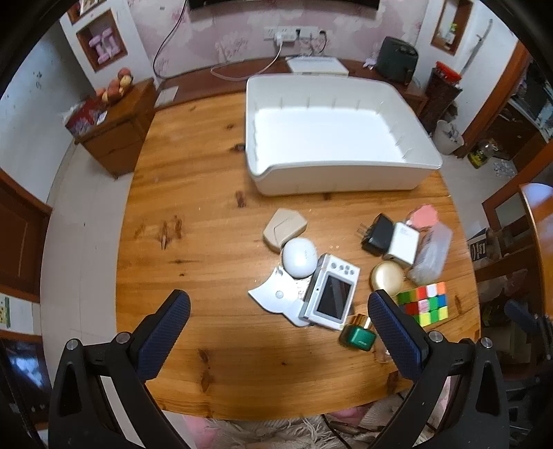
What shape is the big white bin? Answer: Rectangular
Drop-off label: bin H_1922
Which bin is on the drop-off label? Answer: Bin H_1922
Give the depth of pixel (x=157, y=392) relative to the camera. Report lengths in mm. A rough figure will do. Say it as you would aloud. Answer: two hundred fourteen millimetres
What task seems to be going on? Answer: The gripper seems to be picking up small objects from the table, perhaps to put them in the bin.
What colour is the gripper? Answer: The gripper is black.
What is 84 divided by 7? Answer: 84 divided by 7 is 12.
